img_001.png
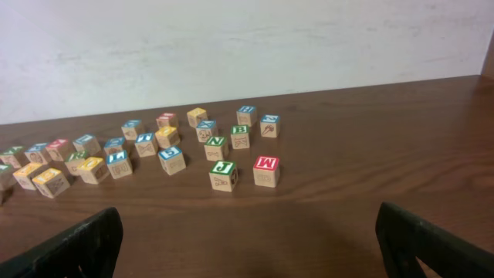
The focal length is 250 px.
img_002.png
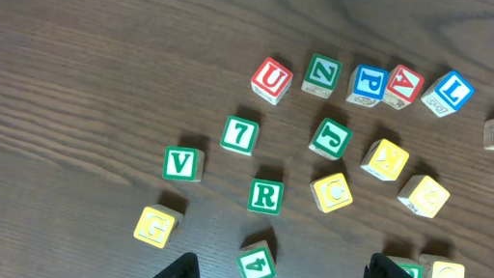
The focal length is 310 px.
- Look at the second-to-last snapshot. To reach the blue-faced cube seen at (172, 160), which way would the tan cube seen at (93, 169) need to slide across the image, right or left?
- right
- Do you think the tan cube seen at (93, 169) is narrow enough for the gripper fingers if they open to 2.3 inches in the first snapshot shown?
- yep
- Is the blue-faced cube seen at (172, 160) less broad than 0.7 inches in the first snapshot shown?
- nope
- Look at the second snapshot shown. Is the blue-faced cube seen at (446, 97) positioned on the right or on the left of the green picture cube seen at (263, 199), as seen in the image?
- right
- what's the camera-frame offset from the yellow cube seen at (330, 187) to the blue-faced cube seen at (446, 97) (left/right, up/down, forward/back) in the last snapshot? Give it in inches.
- 4.5 inches to the right, then 3.4 inches up, then 0.4 inches forward
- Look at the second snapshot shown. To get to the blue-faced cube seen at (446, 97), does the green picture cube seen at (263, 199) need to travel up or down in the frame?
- up
